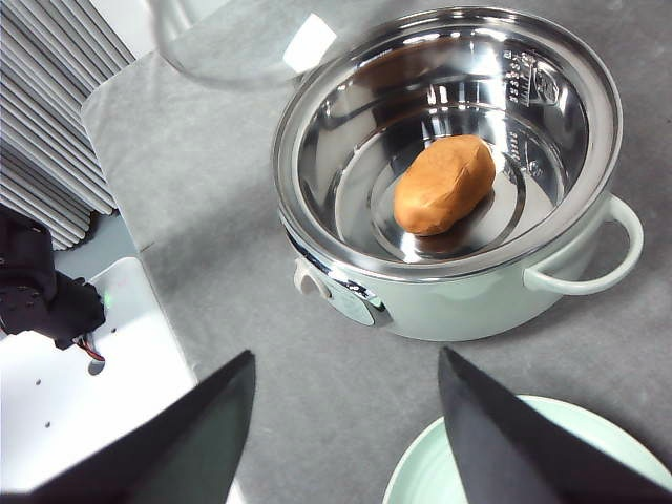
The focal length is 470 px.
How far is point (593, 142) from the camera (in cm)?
29.8
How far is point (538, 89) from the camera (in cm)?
36.4
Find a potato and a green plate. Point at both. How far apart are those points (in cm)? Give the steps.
Potato: pixel (446, 181), depth ≈ 34.7 cm
Green plate: pixel (425, 478), depth ≈ 34.8 cm
Offset in the image plane ≈ 21.8 cm
Depth offset = 34.8 - 34.7 = 0.1 cm
Straight-line distance = √(offset in the image plane² + depth offset²) = √(21.8² + 0.1²) = 21.8 cm
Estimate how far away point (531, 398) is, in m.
0.336
